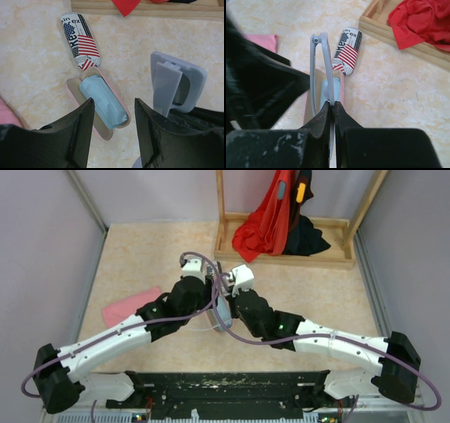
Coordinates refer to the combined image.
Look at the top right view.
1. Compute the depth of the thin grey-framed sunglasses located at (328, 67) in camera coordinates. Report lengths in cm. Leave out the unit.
10.7
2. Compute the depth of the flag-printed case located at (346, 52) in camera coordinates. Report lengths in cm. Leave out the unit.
37.4
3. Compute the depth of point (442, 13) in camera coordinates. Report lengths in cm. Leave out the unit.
33.7
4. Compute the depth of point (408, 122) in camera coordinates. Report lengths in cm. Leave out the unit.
33.9
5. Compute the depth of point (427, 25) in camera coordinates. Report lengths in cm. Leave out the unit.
36.4
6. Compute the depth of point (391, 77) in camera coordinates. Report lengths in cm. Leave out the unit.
38.4
